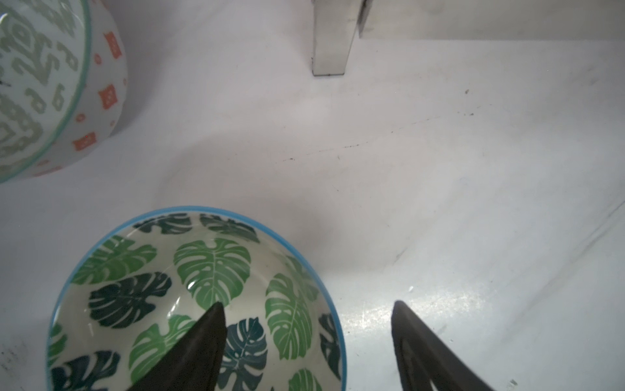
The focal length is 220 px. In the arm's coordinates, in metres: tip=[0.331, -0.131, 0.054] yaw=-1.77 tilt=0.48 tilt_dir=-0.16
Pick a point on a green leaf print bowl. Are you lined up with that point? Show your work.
Green leaf print bowl: pixel (185, 258)
Where the gripper would land: (308, 309)
Offset right in the image ≈ -0.071 m
Offset up in the image ≈ 0.015 m
Image right, in the arm's axes = (cos(yaw), sin(yaw)) = (cos(-1.77), sin(-1.77)) = (-0.198, -0.980)
Image up, in the arm's axes = (-sin(yaw), cos(yaw)) = (0.980, -0.198)
Move = offset right · image right + offset up · image up = -0.071 · (-0.198, -0.980) + 0.015 · (0.980, -0.198) = (0.029, 0.067) m
Target = tip + move = (0.331, -0.131) + (0.029, 0.067) = (0.360, -0.064) m
Distance to move = √(0.029² + 0.067²) = 0.073 m
Lined up (within 0.02 m)? 0.073 ≥ 0.02, so no
